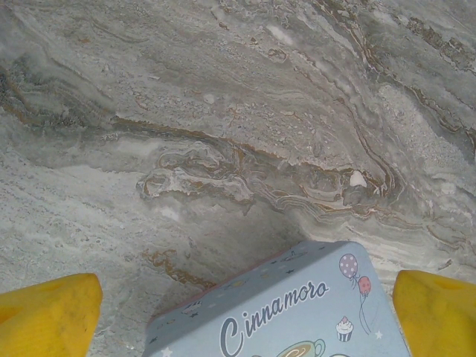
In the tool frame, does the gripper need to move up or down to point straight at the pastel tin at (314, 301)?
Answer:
down
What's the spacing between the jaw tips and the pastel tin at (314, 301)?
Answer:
roughly 12.7 centimetres
